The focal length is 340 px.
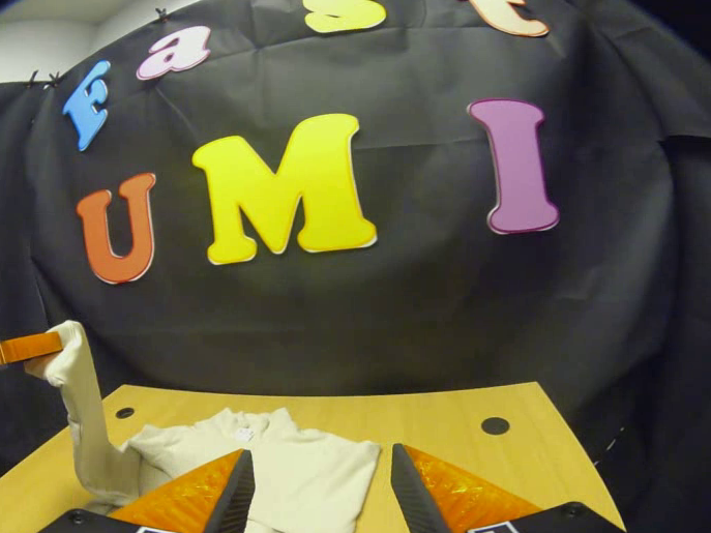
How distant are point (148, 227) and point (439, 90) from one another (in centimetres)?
73.2

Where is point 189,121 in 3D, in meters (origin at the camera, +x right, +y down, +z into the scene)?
(-0.366, -0.400, 0.637)

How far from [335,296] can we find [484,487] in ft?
1.90

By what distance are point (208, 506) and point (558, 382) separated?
79.9 cm

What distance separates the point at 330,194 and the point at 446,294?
0.31m

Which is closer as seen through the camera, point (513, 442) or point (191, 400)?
point (513, 442)

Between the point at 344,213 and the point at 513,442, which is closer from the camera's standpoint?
the point at 513,442

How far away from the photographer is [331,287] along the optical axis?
660 millimetres

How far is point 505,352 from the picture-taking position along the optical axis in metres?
0.65

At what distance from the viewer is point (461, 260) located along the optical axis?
0.63 metres

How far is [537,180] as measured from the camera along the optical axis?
0.58 m

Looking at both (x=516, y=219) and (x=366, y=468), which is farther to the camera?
(x=516, y=219)

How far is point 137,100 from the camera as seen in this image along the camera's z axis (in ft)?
2.06

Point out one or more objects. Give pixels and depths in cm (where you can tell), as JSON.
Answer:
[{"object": "garment", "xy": [300, 512], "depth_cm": 33.3}, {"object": "cream sleeve", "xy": [81, 407]}, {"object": "counter", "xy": [445, 418], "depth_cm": 56.7}]

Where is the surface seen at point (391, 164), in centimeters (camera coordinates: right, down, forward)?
(7.2, -22.5, 61.1)

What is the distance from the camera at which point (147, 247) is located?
69.0 centimetres

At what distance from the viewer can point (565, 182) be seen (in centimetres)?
57.0

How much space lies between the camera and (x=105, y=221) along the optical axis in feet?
2.27
